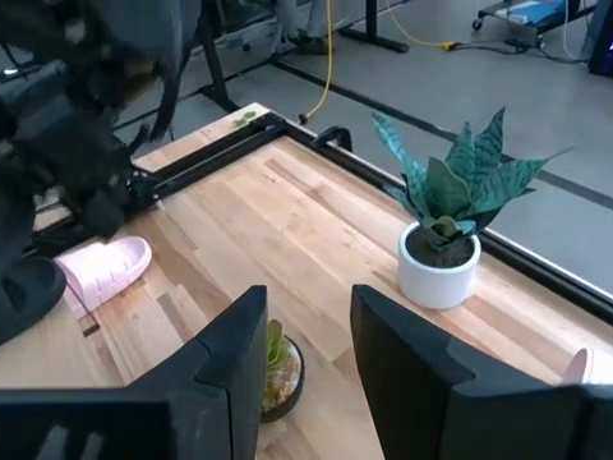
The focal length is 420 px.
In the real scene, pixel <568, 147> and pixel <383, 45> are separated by 199 cm, point to point.
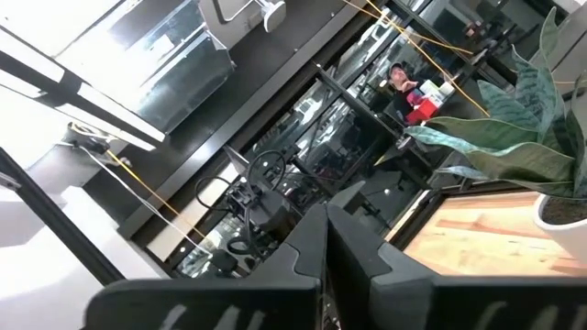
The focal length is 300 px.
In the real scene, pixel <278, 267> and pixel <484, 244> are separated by 57 cm, point to point.
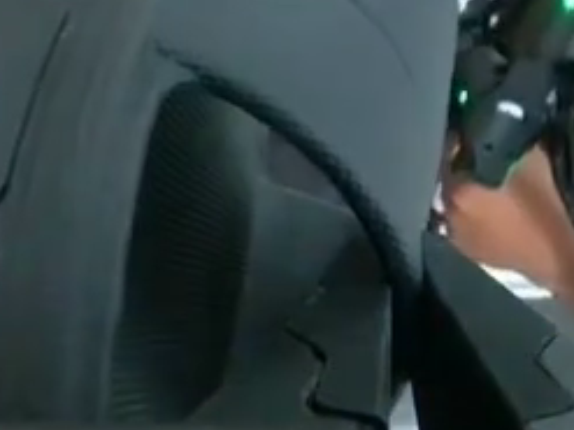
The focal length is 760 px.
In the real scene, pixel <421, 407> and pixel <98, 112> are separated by 5 cm, point to point.
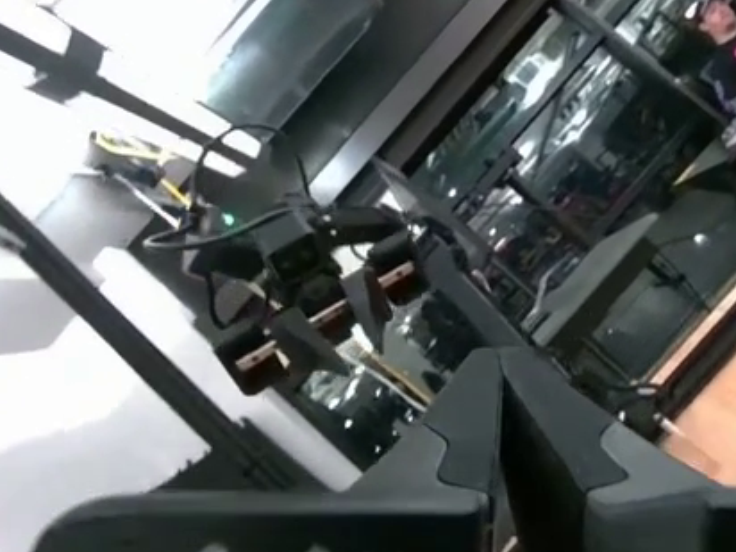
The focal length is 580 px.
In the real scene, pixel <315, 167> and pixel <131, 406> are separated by 187 cm, point to point.
